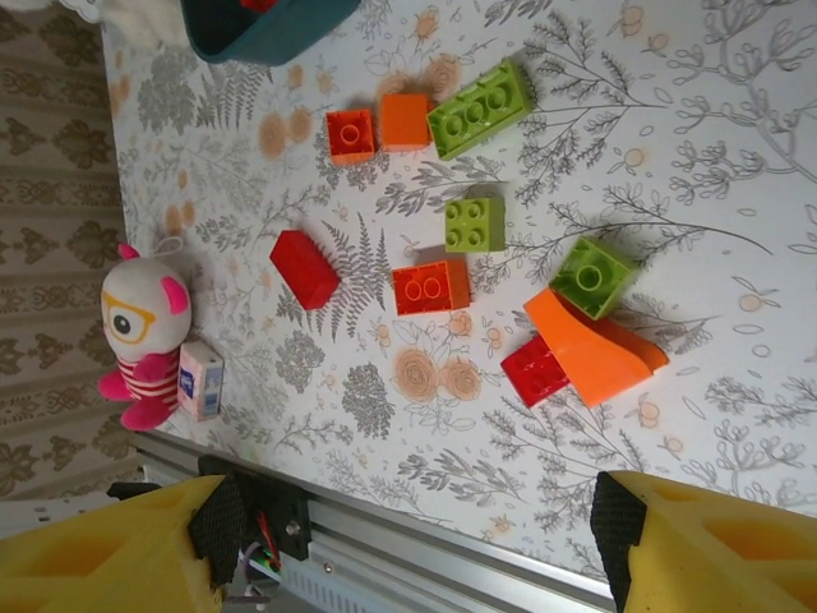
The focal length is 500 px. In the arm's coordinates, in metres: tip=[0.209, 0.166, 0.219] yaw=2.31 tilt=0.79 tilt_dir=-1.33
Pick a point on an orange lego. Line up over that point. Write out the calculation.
Orange lego: pixel (427, 287)
Where the gripper would land: (687, 344)
Error right in the picture ≈ -0.148 m
Error up in the picture ≈ 0.026 m
Picture right, in the arm's axes = (cos(yaw), sin(yaw)) = (cos(2.31), sin(2.31)) = (-0.674, 0.739)
Picture up, in the arm's axes = (-sin(yaw), cos(yaw)) = (-0.739, -0.674)
Move = error right · picture right + error up · picture up = -0.148 · (-0.674, 0.739) + 0.026 · (-0.739, -0.674) = (0.081, -0.127) m
Target = tip + move = (0.209, 0.166) + (0.081, -0.127) = (0.290, 0.039) m
Length of the move = √(0.081² + (-0.127)²) = 0.151 m
Lined up before the move (within 0.02 m)? 0.151 ≥ 0.02, so no
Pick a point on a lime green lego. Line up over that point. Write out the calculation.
Lime green lego: pixel (494, 102)
Where the gripper would land: (687, 344)
Error right in the picture ≈ -0.103 m
Error up in the picture ≈ 0.136 m
Picture right, in the arm's axes = (cos(yaw), sin(yaw)) = (cos(2.31), sin(2.31)) = (-0.674, 0.739)
Picture up, in the arm's axes = (-sin(yaw), cos(yaw)) = (-0.739, -0.674)
Move = error right · picture right + error up · picture up = -0.103 · (-0.674, 0.739) + 0.136 · (-0.739, -0.674) = (-0.031, -0.168) m
Target = tip + move = (0.209, 0.166) + (-0.031, -0.168) = (0.178, -0.002) m
Length of the move = √((-0.031)² + (-0.168)²) = 0.171 m
Lined up before the move (within 0.02 m)? 0.171 ≥ 0.02, so no
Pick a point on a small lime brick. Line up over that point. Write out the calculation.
Small lime brick: pixel (475, 222)
Where the gripper would land: (687, 344)
Error right in the picture ≈ -0.111 m
Error up in the picture ≈ 0.066 m
Picture right, in the arm's axes = (cos(yaw), sin(yaw)) = (cos(2.31), sin(2.31)) = (-0.674, 0.739)
Picture up, in the arm's axes = (-sin(yaw), cos(yaw)) = (-0.739, -0.674)
Move = error right · picture right + error up · picture up = -0.111 · (-0.674, 0.739) + 0.066 · (-0.739, -0.674) = (0.026, -0.127) m
Target = tip + move = (0.209, 0.166) + (0.026, -0.127) = (0.235, 0.039) m
Length of the move = √(0.026² + (-0.127)²) = 0.130 m
Lined up before the move (within 0.02 m)? 0.130 ≥ 0.02, so no
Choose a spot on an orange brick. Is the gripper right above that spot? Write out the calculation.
Orange brick: pixel (404, 127)
Where the gripper would land: (687, 344)
Error right in the picture ≈ -0.161 m
Error up in the picture ≈ 0.129 m
Picture right, in the arm's axes = (cos(yaw), sin(yaw)) = (cos(2.31), sin(2.31)) = (-0.674, 0.739)
Picture up, in the arm's axes = (-sin(yaw), cos(yaw)) = (-0.739, -0.674)
Move = error right · picture right + error up · picture up = -0.161 · (-0.674, 0.739) + 0.129 · (-0.739, -0.674) = (0.013, -0.206) m
Target = tip + move = (0.209, 0.166) + (0.013, -0.206) = (0.222, -0.040) m
Length of the move = √(0.013² + (-0.206)²) = 0.206 m
Lined up (within 0.02 m)? 0.206 ≥ 0.02, so no
